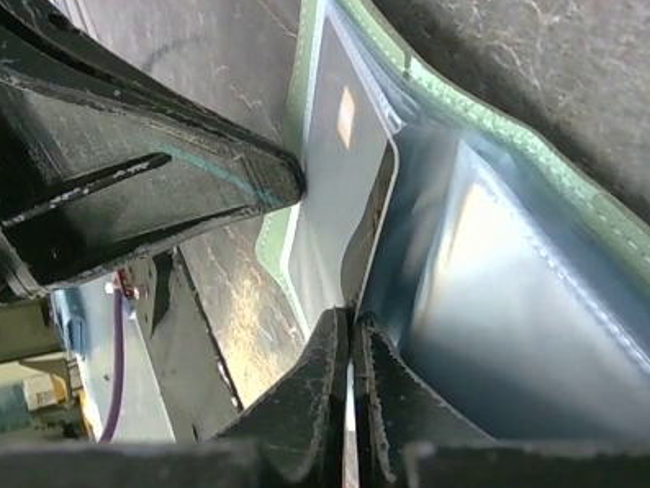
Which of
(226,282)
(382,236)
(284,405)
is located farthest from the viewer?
(226,282)

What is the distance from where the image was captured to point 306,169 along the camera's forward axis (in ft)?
0.588

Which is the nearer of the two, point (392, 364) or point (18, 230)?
point (392, 364)

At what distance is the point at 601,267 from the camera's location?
9.1 centimetres

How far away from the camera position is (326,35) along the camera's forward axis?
15.6 centimetres

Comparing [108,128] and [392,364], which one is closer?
[392,364]

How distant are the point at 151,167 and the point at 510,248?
10.6 cm

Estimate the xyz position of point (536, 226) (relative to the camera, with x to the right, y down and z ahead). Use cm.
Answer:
(3.3, -0.3, 9.7)

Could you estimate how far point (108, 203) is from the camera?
183mm

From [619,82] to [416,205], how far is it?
0.045 metres

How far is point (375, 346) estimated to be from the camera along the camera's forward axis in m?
0.117

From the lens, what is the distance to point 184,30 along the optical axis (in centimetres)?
27.7

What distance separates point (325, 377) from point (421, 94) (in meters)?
0.058

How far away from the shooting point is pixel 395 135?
0.411 feet

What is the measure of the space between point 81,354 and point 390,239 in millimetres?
730

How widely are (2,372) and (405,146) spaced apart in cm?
552.3

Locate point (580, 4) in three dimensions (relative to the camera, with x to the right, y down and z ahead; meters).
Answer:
(0.039, -0.037, 0.097)

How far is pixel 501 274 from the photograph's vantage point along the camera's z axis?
0.106 meters

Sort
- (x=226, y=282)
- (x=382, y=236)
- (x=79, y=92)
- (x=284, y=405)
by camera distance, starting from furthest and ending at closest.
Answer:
(x=226, y=282) → (x=79, y=92) → (x=382, y=236) → (x=284, y=405)

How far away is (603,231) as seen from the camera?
0.302ft

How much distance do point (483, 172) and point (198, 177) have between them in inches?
3.56

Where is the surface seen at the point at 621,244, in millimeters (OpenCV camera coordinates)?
(43, 0, 90)
